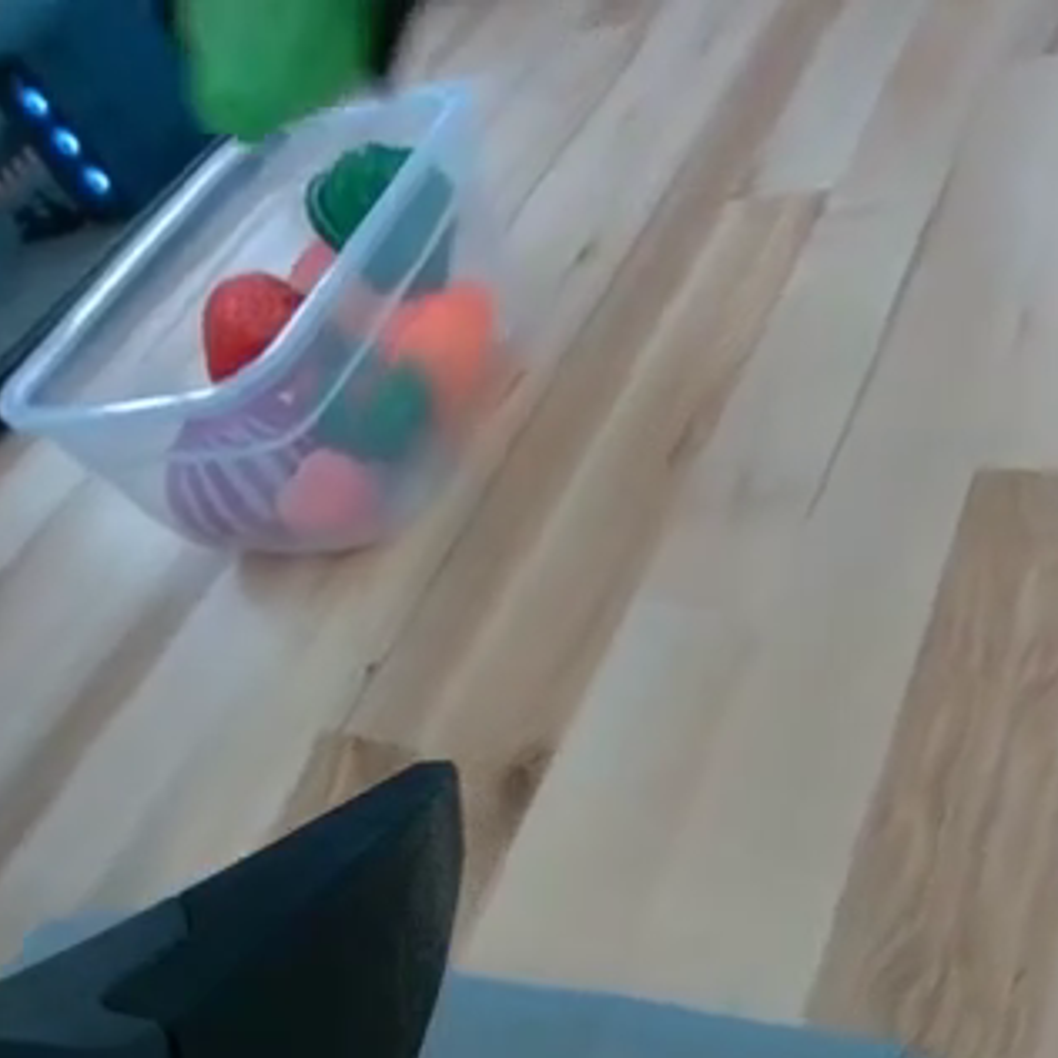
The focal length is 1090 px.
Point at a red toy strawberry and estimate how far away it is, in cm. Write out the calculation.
Pixel: (252, 299)
Edges: (204, 352), (277, 279)
Apparent span = sqrt((277 - 204)**2 + (352 - 279)**2) = 103 px
Actual span ~ 3.8 cm
Distance from the camera = focal length * actual span / apparent span = 1090 * 3.8 / 103 = 40.2 cm
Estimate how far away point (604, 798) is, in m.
0.282
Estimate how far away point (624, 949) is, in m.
0.253
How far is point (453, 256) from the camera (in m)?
0.390
